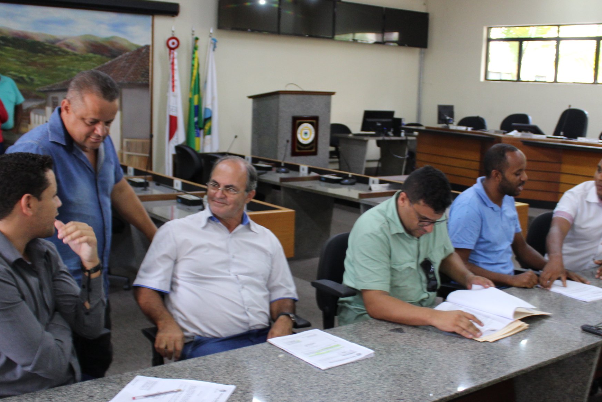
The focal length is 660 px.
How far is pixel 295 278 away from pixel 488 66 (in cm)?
683

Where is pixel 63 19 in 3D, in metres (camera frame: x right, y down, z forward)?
(-2.81, -2.13, 8.12)

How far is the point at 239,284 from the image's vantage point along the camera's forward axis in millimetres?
2413

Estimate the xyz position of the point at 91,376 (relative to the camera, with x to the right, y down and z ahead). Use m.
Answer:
(-0.66, 0.55, 2.08)

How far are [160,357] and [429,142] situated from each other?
7172 millimetres

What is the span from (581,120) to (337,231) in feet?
12.2

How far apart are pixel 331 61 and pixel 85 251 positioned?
8980mm

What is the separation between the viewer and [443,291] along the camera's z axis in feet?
10.0

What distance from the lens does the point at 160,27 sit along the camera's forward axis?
8881mm

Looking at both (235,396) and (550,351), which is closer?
(235,396)

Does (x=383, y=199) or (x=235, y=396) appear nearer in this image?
(x=235, y=396)

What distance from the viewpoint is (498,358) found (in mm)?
1950

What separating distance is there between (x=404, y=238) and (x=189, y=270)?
2.65 feet

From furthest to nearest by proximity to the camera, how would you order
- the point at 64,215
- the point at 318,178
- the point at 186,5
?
the point at 186,5 > the point at 318,178 > the point at 64,215

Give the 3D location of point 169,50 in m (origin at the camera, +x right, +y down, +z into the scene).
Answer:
(-1.73, -1.96, 8.92)

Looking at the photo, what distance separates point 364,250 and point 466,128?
6.88m

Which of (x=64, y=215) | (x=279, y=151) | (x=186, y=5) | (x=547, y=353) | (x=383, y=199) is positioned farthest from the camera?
(x=186, y=5)

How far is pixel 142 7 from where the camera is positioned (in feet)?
28.1

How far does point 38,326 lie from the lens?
171 cm

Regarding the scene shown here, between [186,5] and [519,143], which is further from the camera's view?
[186,5]

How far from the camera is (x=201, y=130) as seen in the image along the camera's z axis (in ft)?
29.7

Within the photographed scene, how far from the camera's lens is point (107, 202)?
252 cm

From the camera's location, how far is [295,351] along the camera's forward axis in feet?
6.40
